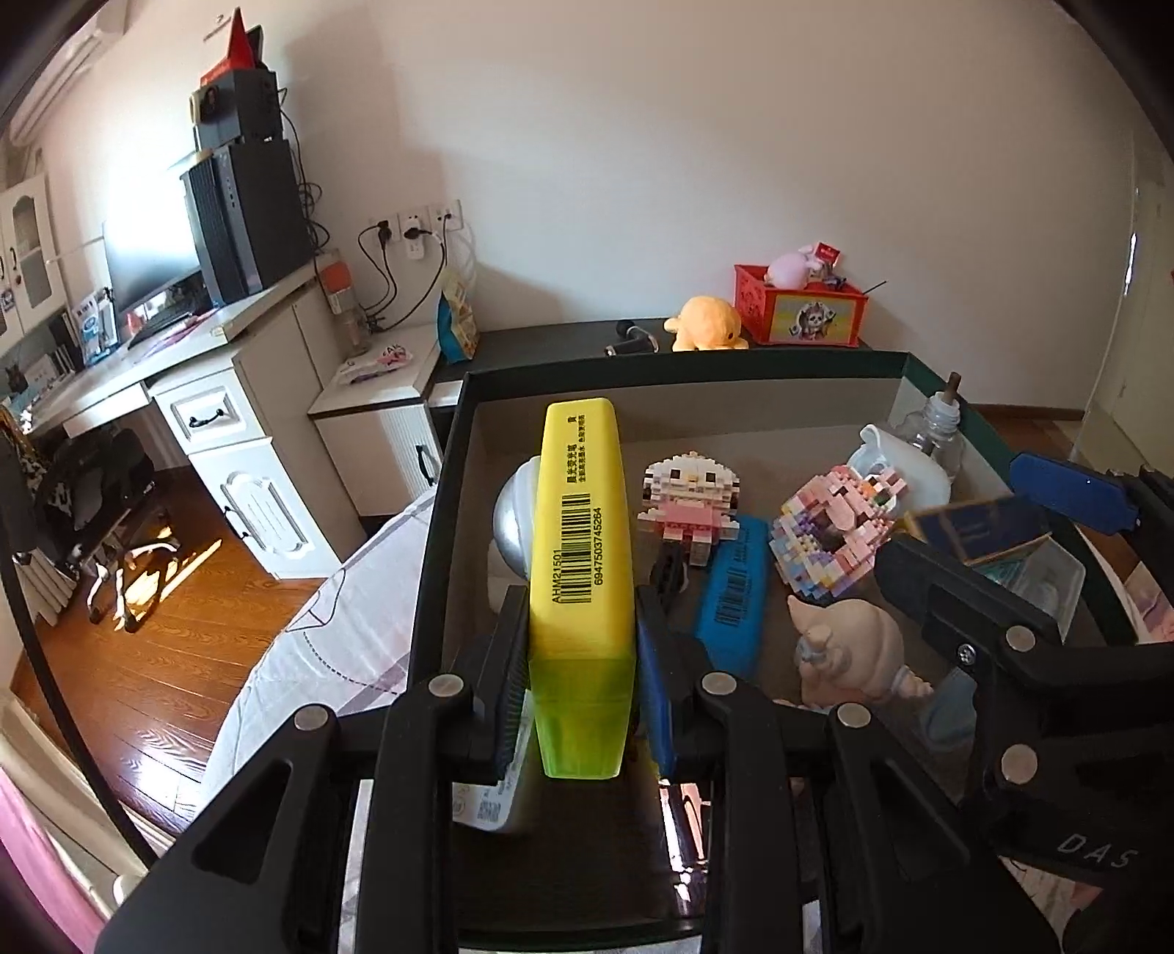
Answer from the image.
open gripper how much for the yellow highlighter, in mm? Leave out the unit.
25

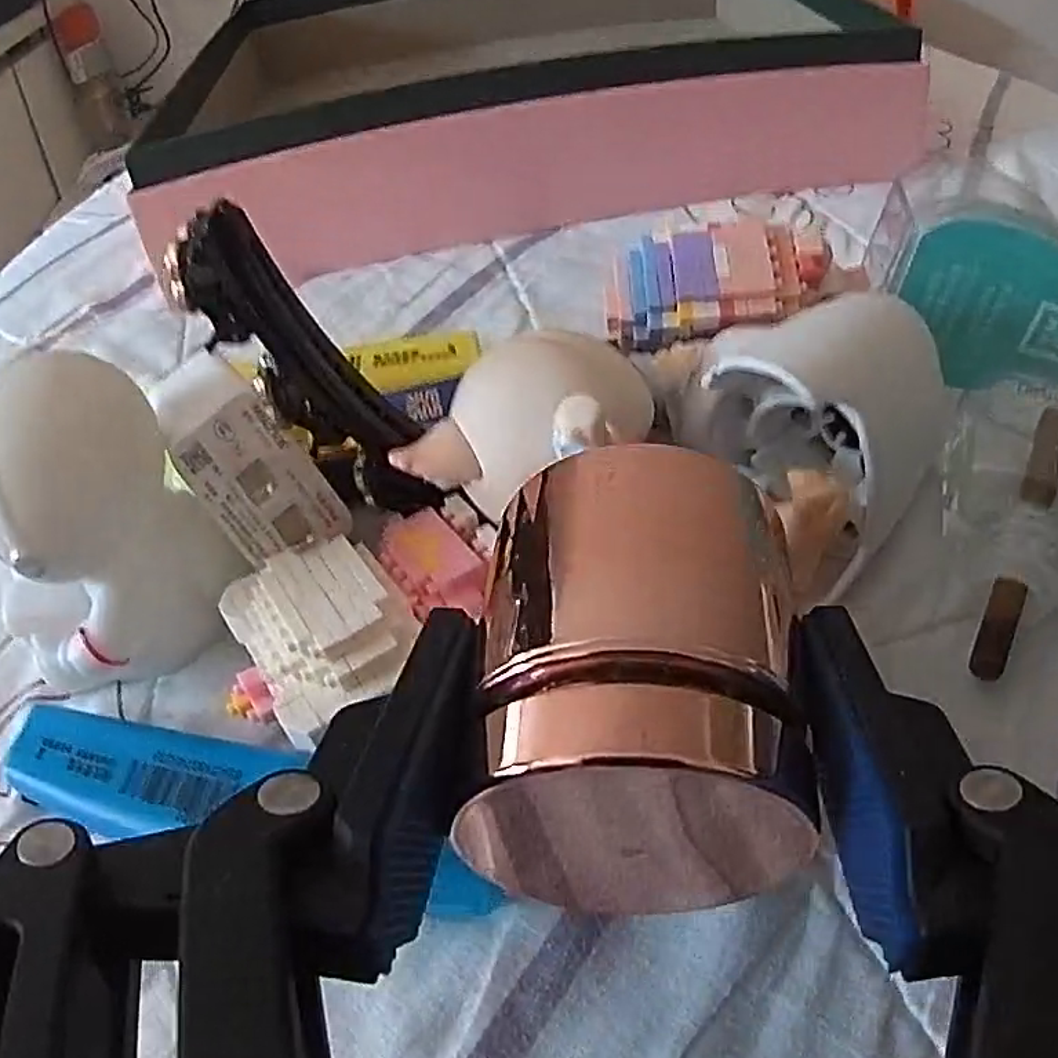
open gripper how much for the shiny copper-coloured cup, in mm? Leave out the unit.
37

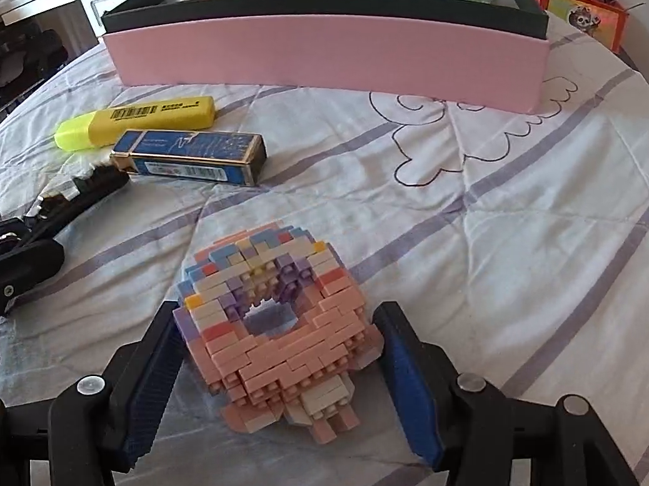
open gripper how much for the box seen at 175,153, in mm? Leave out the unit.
22

